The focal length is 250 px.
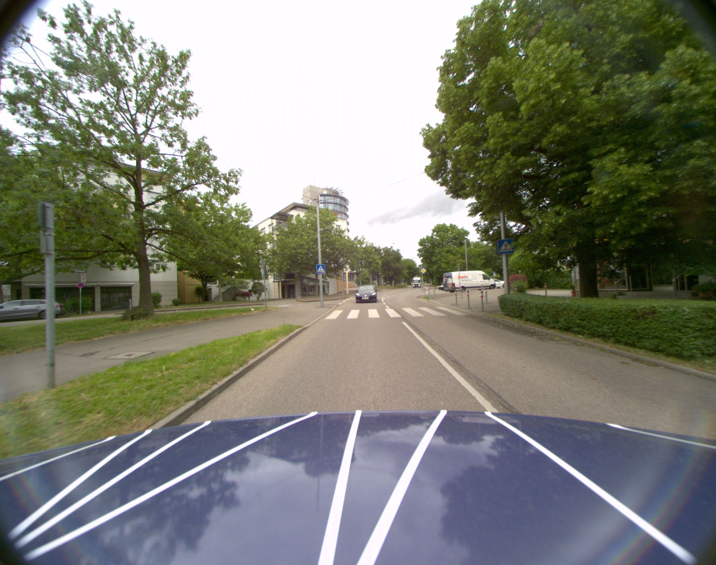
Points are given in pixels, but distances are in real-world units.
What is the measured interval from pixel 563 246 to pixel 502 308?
327 cm

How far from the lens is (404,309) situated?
49.4 ft

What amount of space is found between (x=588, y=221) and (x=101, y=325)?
16.6 m

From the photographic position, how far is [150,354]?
20.7 ft

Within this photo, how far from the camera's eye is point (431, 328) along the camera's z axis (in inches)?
350

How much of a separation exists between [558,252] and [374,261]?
45782 mm

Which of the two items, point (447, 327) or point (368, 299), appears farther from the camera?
point (368, 299)

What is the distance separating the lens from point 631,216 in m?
4.89

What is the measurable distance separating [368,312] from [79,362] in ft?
35.0

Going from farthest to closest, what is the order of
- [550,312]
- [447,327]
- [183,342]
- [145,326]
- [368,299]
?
[368,299] > [145,326] > [447,327] > [183,342] > [550,312]

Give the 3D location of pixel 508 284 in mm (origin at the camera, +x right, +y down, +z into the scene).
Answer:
(14850, -36, 25023)

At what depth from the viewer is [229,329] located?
9564mm

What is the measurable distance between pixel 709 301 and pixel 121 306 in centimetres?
4299

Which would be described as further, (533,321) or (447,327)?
(447,327)

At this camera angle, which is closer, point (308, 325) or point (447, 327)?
point (447, 327)

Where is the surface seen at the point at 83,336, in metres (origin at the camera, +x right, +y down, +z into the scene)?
(-9.05, 1.69, 8.25)

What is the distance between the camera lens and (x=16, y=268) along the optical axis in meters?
10.6

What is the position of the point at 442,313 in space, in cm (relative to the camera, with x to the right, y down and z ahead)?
(411, 142, 1249)

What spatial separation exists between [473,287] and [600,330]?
2560 cm

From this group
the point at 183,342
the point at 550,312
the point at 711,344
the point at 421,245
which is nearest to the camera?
the point at 711,344

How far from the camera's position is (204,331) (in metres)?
9.24

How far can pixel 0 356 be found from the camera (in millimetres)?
6535

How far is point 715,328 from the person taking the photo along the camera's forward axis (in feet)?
13.0
